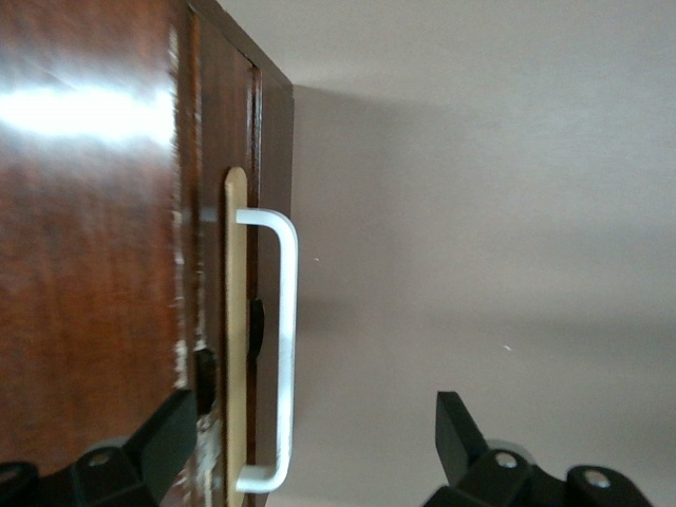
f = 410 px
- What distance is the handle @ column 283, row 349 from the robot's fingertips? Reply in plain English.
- About 6.3 centimetres from the handle @ column 283, row 349.
